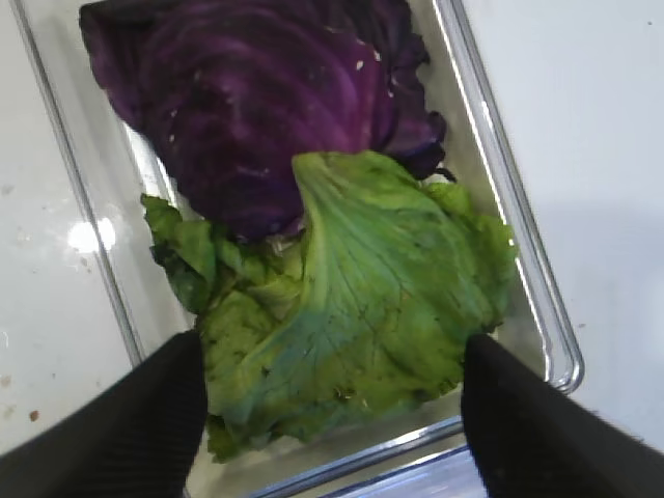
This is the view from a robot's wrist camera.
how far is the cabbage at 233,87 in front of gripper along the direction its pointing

72 mm.

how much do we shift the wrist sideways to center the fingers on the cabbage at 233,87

32 mm to the left.

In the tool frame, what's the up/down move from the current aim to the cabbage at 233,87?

58 mm up.

